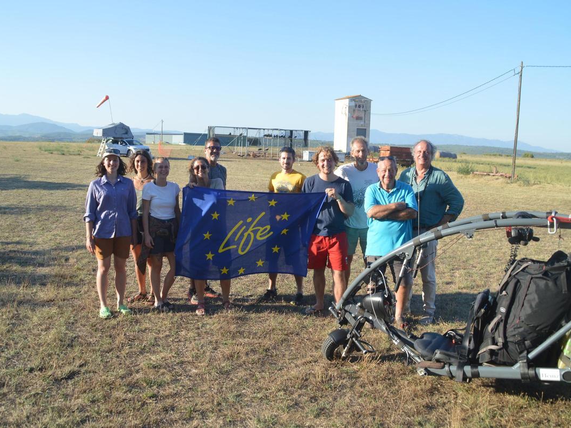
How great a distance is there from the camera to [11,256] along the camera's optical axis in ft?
27.9

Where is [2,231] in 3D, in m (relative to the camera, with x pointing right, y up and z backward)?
(-5.89, -0.37, -10.41)

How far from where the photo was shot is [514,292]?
4010mm

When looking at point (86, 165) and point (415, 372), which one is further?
point (86, 165)

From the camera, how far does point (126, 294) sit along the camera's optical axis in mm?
7006

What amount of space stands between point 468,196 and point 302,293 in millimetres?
16284

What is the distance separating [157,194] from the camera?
19.9 feet

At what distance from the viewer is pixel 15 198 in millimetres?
15593

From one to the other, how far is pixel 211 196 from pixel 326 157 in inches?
59.5

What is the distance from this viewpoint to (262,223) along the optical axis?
641cm

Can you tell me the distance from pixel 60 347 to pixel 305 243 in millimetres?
3007

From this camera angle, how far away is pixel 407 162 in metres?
41.2

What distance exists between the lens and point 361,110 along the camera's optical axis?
53.9 metres

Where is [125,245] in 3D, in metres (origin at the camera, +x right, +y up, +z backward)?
(-1.88, -0.38, -5.89)

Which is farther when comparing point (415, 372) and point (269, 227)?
point (269, 227)

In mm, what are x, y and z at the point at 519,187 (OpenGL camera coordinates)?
(12416, 1380, -26513)

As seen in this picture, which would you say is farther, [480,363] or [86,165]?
[86,165]

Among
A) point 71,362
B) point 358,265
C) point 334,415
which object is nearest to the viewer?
point 334,415

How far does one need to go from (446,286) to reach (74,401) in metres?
5.81

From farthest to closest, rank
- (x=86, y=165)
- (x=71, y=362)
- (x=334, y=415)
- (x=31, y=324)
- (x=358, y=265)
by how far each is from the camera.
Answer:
(x=86, y=165) → (x=358, y=265) → (x=31, y=324) → (x=71, y=362) → (x=334, y=415)

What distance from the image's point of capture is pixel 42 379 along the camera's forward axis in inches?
172

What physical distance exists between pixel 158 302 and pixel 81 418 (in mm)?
2530

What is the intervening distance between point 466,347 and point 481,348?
0.12m
